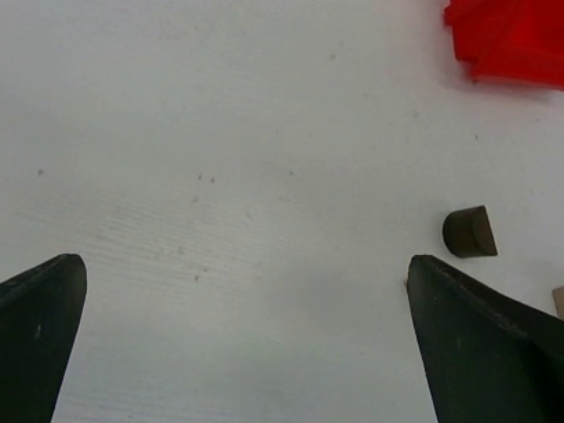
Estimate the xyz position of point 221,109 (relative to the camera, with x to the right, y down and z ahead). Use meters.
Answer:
(-0.037, -0.063, 0.329)

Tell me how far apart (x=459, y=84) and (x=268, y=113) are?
170 mm

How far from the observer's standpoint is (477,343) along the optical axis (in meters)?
0.10

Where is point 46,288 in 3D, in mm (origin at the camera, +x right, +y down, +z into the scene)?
(-55, 18, 124)

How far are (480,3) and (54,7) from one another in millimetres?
290

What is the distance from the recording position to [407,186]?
38.3 cm

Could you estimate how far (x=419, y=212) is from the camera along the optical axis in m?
0.38

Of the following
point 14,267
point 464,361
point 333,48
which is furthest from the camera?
point 333,48

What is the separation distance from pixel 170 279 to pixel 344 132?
0.502 feet

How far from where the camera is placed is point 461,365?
0.11 m

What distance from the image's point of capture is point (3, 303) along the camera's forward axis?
105 millimetres

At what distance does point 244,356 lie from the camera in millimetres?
313

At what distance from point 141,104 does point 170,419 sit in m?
0.18

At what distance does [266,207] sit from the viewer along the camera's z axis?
0.33 metres

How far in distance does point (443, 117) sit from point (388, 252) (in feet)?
0.39

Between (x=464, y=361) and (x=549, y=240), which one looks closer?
(x=464, y=361)

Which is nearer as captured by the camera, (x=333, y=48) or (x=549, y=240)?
(x=333, y=48)

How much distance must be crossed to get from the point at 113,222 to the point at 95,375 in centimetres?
8.1

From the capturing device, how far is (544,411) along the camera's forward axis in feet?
0.26

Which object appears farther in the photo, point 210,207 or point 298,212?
point 298,212

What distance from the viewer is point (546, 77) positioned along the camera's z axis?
420mm

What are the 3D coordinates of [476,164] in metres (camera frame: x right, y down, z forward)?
(0.149, -0.036, 0.415)

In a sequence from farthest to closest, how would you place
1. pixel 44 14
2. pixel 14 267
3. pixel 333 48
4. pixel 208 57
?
1. pixel 333 48
2. pixel 208 57
3. pixel 44 14
4. pixel 14 267
